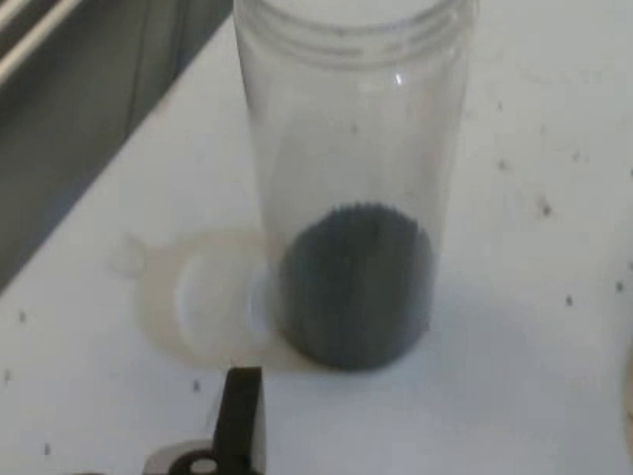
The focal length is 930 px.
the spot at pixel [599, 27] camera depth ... 462 mm.
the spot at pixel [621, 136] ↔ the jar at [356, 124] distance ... 225 mm.
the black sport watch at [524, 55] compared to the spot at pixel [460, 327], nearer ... No black sport watch visible.
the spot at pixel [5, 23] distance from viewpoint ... 512 mm.
